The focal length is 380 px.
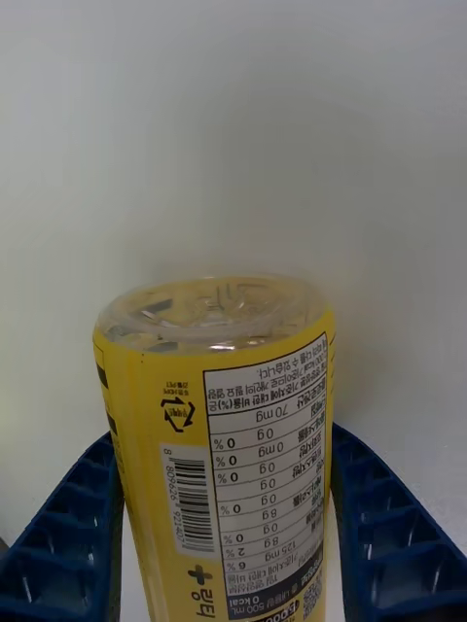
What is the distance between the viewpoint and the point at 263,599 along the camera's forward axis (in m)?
0.096

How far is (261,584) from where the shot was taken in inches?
3.70

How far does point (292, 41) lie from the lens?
103 millimetres

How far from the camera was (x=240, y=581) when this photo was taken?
3.65 inches

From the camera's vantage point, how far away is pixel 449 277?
0.346 ft

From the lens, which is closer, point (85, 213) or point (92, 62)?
point (92, 62)

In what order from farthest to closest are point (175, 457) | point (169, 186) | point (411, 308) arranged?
1. point (169, 186)
2. point (411, 308)
3. point (175, 457)

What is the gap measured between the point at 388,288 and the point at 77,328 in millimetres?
134

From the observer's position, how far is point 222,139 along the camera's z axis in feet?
0.394

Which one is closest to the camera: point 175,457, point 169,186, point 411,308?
point 175,457

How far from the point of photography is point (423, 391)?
11.9cm

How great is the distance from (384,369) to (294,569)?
6.3 cm

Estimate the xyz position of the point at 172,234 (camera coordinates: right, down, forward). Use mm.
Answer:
(-20, -29, 139)

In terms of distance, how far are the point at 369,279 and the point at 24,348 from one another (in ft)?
0.568

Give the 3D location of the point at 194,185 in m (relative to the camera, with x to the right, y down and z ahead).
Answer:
(-0.012, -0.044, 0.129)

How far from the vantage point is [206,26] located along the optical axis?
0.365 feet

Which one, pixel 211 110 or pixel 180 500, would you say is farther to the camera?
pixel 211 110

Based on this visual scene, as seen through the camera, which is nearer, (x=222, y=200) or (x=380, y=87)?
(x=380, y=87)

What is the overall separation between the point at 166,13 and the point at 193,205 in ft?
0.187

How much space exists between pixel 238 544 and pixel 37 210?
0.150 metres

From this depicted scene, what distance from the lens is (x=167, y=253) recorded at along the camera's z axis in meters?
0.142

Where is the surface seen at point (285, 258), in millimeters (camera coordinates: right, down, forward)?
(18, -18, 124)

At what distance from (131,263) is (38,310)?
66 millimetres
